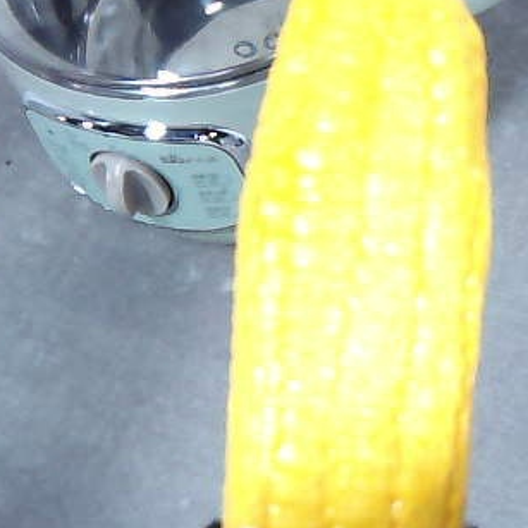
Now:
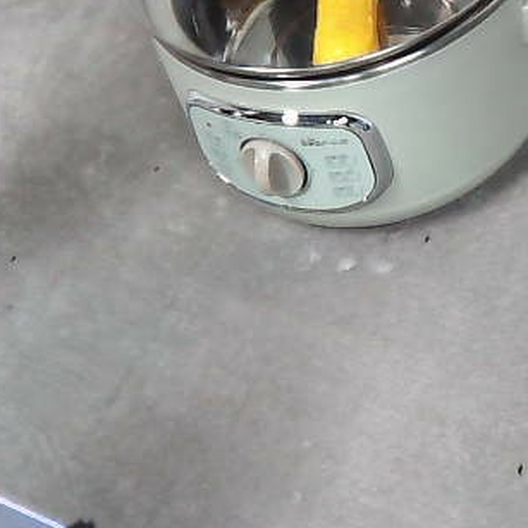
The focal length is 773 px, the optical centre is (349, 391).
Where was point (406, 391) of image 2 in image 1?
hidden
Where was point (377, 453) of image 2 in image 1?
hidden
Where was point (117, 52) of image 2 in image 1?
out of view
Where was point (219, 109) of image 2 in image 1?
[63, 117]
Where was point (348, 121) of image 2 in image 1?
[217, 136]
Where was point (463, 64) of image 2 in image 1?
hidden
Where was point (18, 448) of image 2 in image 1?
out of view
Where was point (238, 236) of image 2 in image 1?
[105, 248]
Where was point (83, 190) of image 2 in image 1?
out of view
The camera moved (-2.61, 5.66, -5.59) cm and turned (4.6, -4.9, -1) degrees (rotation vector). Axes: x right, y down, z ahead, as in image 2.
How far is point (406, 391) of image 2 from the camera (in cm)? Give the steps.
In image 1: hidden, so can't triangulate
Depth ≈ 45.1 cm
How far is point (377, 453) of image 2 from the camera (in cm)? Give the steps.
In image 1: hidden, so can't triangulate
Depth ≈ 43.8 cm
